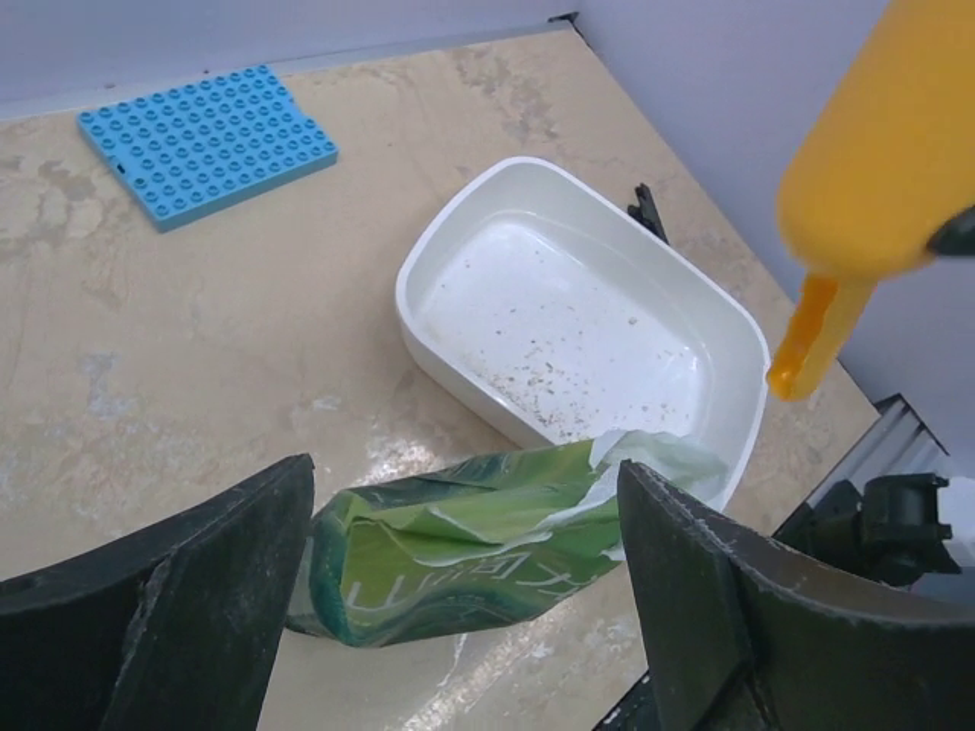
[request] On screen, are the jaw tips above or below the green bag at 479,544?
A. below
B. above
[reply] B
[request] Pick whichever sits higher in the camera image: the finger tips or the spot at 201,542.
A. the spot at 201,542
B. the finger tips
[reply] B
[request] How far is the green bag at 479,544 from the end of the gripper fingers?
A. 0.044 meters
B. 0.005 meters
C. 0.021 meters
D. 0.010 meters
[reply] A
